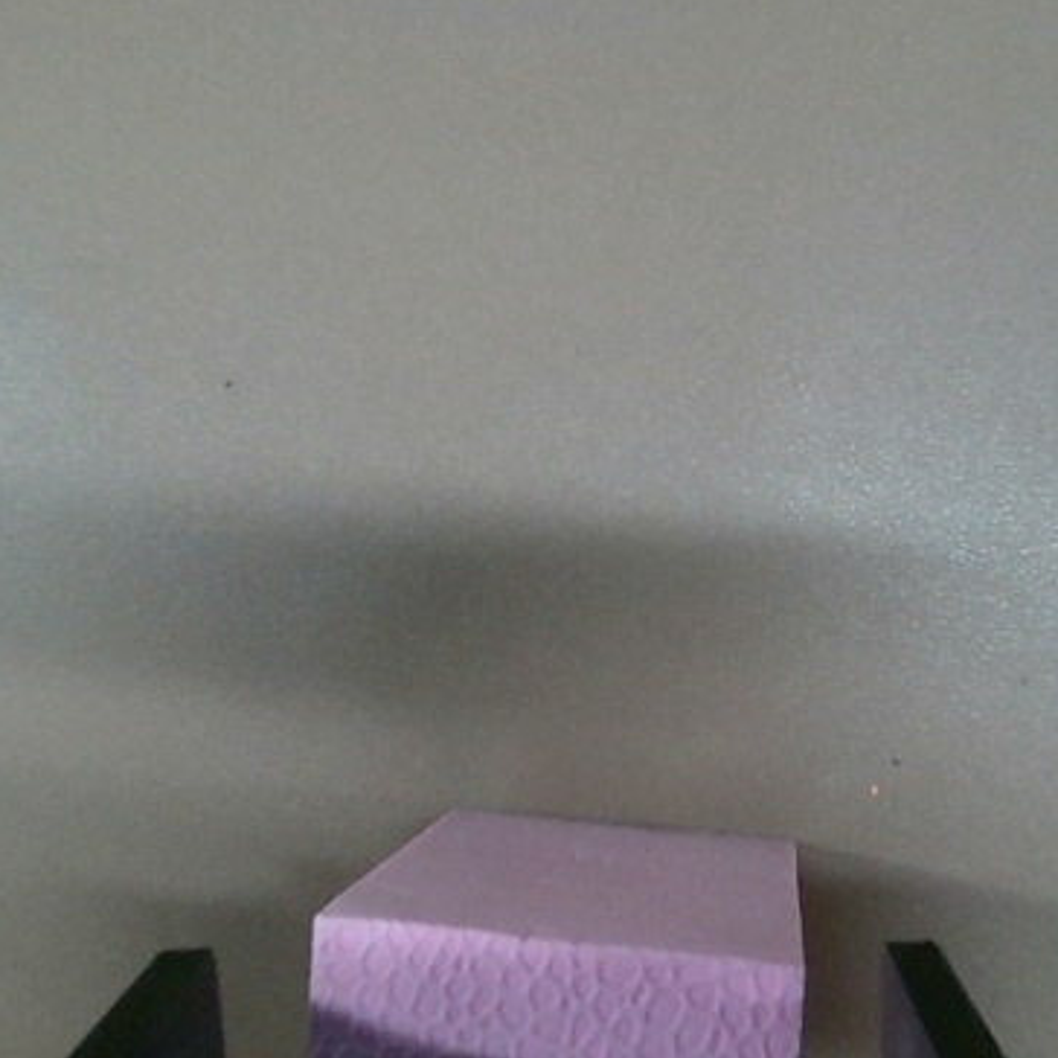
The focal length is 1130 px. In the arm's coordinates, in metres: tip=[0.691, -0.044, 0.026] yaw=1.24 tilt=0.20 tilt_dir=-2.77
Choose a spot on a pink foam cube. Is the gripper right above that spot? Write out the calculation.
Pink foam cube: pixel (559, 1027)
Going straight down, the gripper lands at: (554, 960)
Gap right in the image ≈ 0.006 m
Gap up in the image ≈ 0.001 m
Image right, in the arm's axes = (cos(yaw), sin(yaw)) = (cos(1.24), sin(1.24)) = (0.325, 0.946)
Image up, in the arm's axes = (-sin(yaw), cos(yaw)) = (-0.946, 0.325)
Move = gap right * image right + gap up * image up = 0.006 * (0.325, 0.946) + 0.001 * (-0.946, 0.325) = (0.001, 0.006) m
Goal = tip + move = (0.691, -0.044) + (0.001, 0.006) = (0.692, -0.038) m
Length of the move = sqrt(0.001^2 + 0.006^2) = 0.006 m
Lined up (within 0.02 m)? 0.006 < 0.02, so yes
